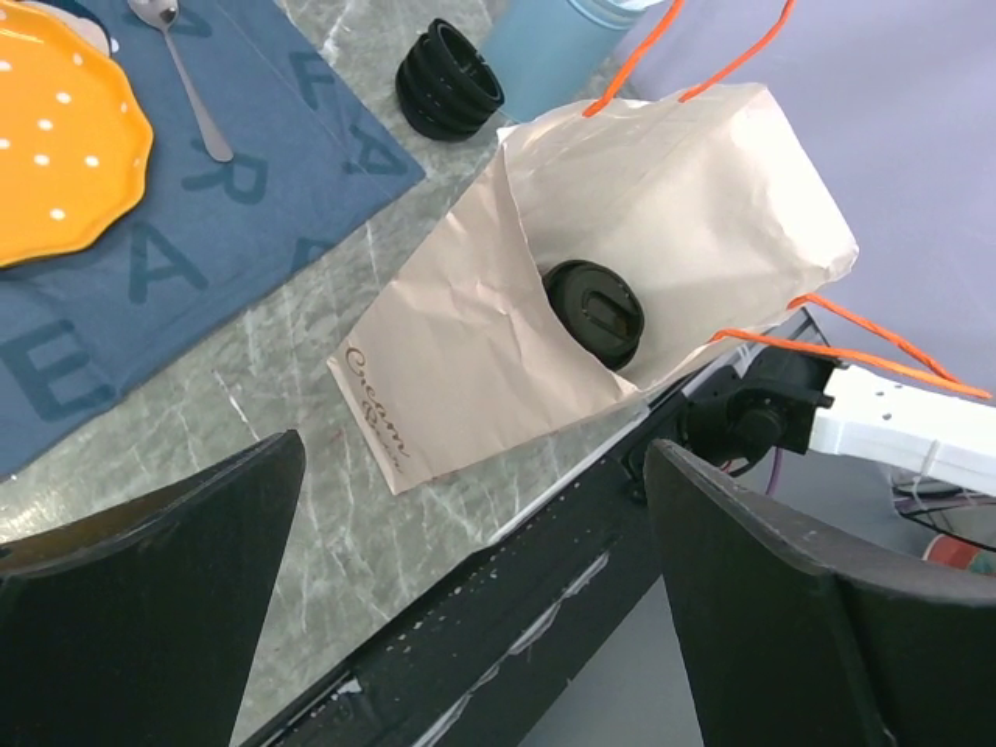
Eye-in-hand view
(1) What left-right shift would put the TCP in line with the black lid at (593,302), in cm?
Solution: Around 7.3 centimeters to the right.
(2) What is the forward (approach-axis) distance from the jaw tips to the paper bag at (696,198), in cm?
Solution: About 27.0 centimeters along the axis.
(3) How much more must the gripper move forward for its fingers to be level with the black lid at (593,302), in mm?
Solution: About 241 millimeters along the axis.
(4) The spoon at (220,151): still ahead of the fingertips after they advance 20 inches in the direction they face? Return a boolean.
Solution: False
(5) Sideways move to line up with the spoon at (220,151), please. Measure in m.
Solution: 0.208 meters to the left or so.
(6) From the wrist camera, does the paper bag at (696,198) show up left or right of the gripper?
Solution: Hmm, right.
